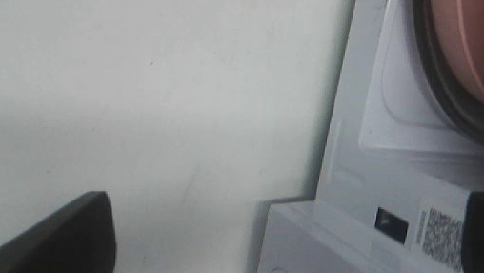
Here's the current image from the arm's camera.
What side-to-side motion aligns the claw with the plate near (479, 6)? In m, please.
right 0.116 m
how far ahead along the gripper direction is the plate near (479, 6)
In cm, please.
18.0 cm
